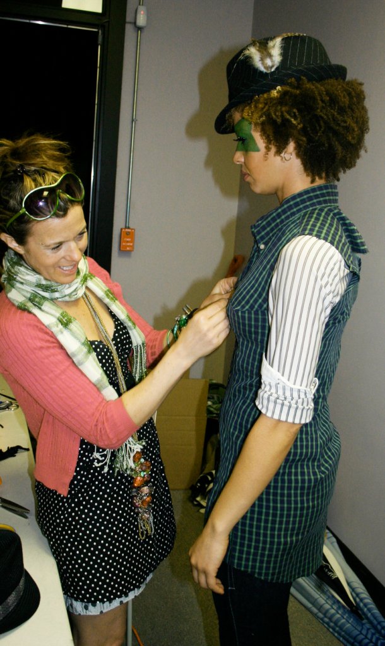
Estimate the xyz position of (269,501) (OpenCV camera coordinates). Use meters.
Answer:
(0.15, 0.35, 1.00)

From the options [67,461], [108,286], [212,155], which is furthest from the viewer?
[212,155]

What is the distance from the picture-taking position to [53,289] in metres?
1.22

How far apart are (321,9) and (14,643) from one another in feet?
8.61

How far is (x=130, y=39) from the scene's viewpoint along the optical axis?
9.87ft

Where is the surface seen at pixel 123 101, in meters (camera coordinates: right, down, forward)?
(-0.42, -1.34, 3.08)

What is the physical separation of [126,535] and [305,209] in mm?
863

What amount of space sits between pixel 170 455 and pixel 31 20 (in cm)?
262

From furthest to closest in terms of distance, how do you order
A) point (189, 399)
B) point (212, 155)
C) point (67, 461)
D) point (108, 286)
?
point (212, 155), point (189, 399), point (108, 286), point (67, 461)

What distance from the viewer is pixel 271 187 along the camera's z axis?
1.03 metres

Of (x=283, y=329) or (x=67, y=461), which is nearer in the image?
(x=283, y=329)

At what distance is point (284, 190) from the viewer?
1012mm

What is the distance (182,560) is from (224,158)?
2358 millimetres

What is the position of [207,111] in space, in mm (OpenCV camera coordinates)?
(97, -1322, 3199)

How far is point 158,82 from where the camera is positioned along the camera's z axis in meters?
3.10

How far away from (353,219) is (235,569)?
5.01ft

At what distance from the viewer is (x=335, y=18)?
7.27 ft

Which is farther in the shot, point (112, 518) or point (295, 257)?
point (112, 518)

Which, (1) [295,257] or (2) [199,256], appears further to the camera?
(2) [199,256]

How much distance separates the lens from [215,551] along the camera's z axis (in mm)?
962

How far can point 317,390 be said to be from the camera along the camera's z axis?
98 cm

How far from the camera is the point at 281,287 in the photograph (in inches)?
33.1

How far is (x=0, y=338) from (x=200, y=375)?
99.1 inches
